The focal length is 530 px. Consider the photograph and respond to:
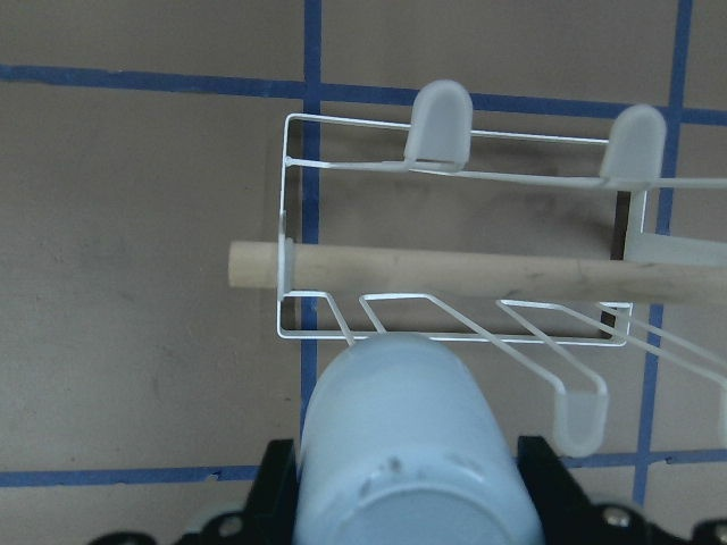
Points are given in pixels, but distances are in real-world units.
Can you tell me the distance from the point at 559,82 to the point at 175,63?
9.10 inches

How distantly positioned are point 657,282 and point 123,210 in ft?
0.903

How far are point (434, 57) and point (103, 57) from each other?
18.9cm

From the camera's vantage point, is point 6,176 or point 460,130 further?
point 6,176

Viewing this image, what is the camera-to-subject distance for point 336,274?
153 millimetres

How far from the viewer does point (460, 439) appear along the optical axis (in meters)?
0.130

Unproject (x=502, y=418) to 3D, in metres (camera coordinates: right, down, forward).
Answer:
(0.093, 0.099, 0.359)

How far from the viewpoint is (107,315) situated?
314 mm

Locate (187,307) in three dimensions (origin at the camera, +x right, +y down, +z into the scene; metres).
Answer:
(-0.108, 0.021, 0.320)

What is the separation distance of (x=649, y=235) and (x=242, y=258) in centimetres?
28.4

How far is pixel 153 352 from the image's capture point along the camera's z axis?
1.054 feet

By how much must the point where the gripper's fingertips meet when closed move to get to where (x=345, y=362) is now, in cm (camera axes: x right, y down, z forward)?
(-1.8, -2.8, 1.1)

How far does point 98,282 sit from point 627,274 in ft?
0.920

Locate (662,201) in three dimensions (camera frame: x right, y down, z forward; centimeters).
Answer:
(19.8, -4.8, 35.2)

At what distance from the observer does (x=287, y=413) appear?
13.31 inches

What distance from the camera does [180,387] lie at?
32.6 cm

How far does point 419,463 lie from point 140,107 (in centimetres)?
26.7

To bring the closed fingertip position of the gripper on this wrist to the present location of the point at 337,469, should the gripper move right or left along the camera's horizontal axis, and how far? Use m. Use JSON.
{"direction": "left", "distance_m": 0.018}

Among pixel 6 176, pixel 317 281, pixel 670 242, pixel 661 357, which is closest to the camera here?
pixel 317 281

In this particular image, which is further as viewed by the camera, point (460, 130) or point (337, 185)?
point (337, 185)

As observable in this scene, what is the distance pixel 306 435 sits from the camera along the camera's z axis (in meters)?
0.156

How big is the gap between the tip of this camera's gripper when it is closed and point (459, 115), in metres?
0.109

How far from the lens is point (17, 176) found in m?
0.297

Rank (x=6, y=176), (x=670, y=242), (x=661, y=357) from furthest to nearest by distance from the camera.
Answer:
(x=661, y=357)
(x=670, y=242)
(x=6, y=176)

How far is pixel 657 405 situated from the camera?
1.225 feet

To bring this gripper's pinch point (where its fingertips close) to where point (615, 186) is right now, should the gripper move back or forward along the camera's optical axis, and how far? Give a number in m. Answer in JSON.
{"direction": "forward", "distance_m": 0.030}
